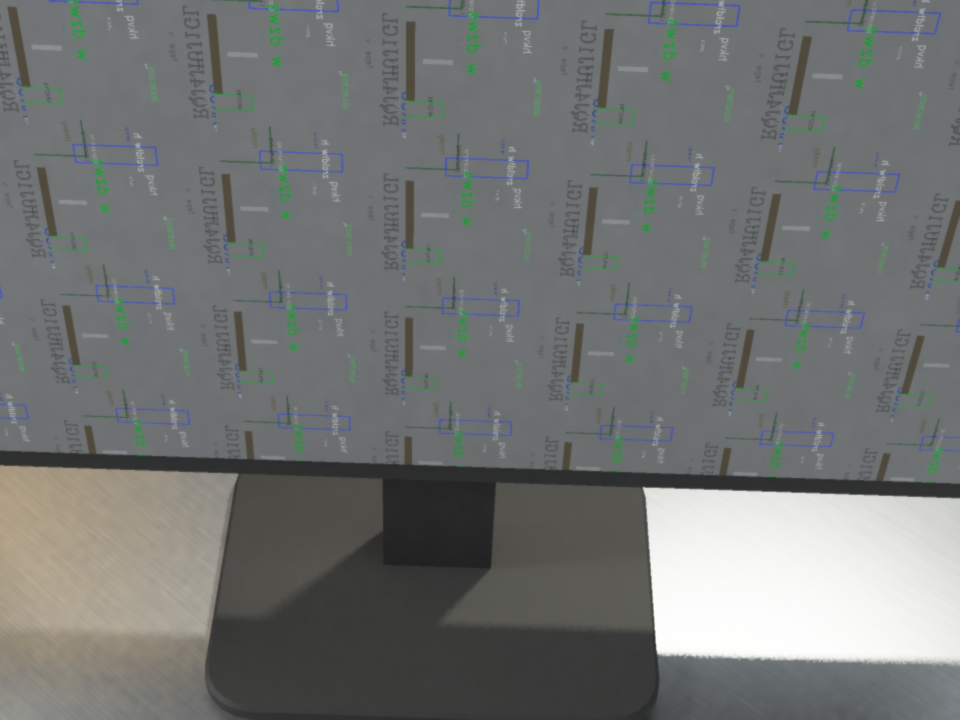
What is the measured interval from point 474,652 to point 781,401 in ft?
0.643

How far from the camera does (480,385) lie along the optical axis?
0.758 metres

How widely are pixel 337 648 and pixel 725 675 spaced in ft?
0.627

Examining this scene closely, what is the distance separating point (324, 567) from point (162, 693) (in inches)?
4.06

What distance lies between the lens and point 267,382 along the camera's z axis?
759mm

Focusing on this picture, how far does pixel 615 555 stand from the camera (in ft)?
2.857

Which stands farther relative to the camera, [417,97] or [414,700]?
[414,700]

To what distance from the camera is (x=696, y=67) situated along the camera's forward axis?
64.1cm

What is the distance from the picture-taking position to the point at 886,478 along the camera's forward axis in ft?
2.611

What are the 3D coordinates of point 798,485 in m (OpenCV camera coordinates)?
(0.151, 0.060, 0.801)

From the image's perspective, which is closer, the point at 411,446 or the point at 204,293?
the point at 204,293

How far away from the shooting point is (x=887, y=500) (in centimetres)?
91.8

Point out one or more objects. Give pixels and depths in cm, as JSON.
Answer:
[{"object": "monitor", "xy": [475, 307], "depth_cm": 72.6}]

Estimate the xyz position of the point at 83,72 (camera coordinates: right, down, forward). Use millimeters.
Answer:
(-152, -110, 647)

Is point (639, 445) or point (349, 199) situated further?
point (639, 445)

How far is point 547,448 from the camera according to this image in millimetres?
786

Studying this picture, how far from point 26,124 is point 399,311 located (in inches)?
6.82

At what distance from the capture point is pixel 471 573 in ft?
2.818
